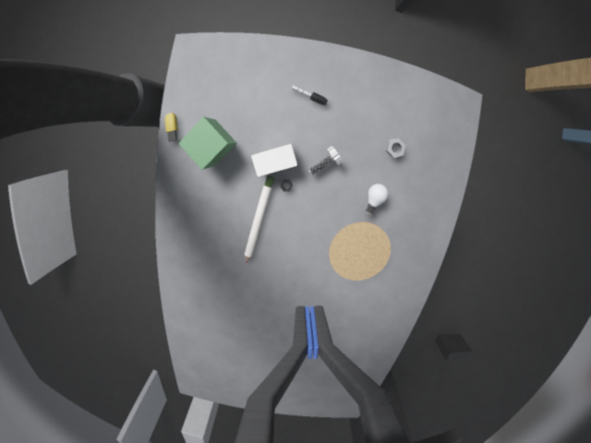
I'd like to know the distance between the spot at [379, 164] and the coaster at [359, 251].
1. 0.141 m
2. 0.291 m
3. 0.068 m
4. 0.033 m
1.

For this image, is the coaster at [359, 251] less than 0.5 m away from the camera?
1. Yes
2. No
1.

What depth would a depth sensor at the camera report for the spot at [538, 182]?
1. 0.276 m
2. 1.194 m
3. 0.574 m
2.

